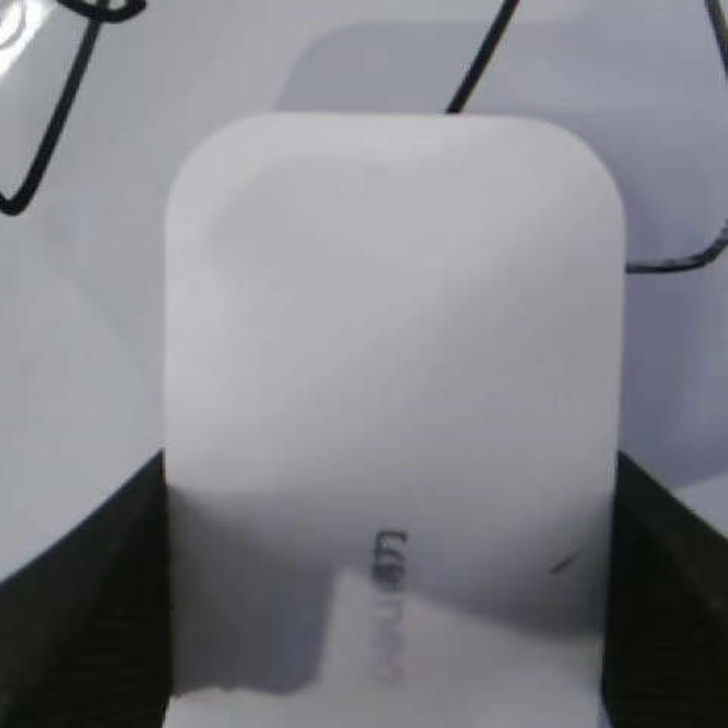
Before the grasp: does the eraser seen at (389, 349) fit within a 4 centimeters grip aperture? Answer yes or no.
No
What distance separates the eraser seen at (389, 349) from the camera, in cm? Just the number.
10.1
